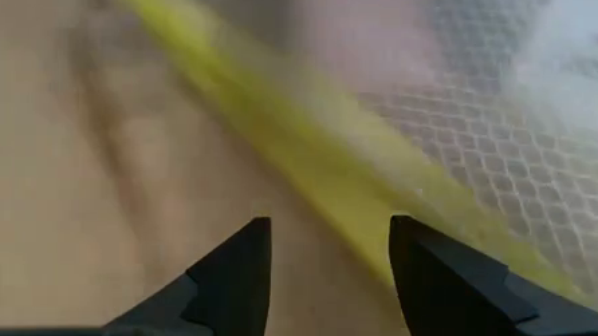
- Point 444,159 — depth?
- 13.2 cm
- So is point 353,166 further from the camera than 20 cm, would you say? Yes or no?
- no
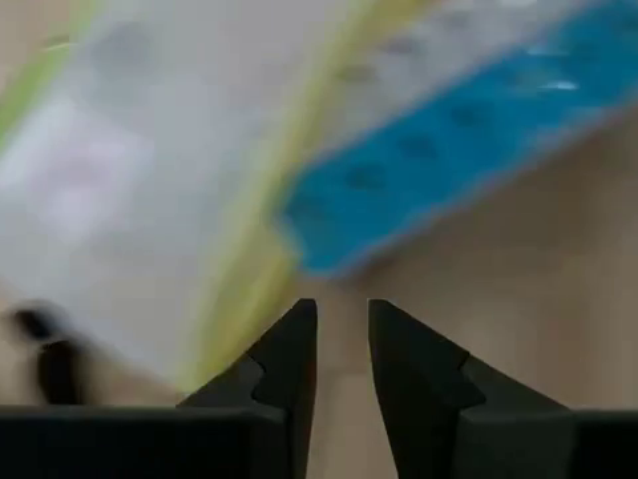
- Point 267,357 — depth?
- 7.2 cm
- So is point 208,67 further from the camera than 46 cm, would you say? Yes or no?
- no
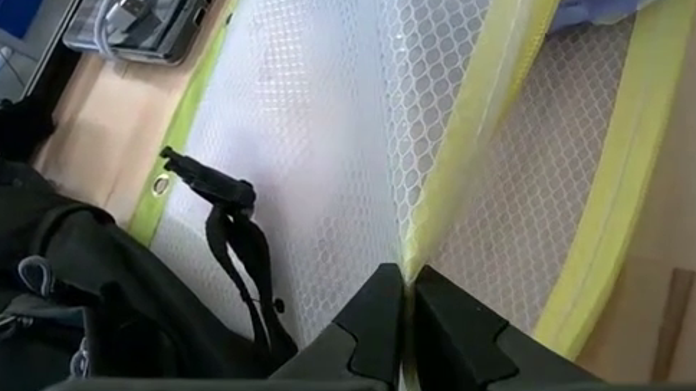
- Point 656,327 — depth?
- 12.1 cm
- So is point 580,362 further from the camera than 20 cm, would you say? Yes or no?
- no
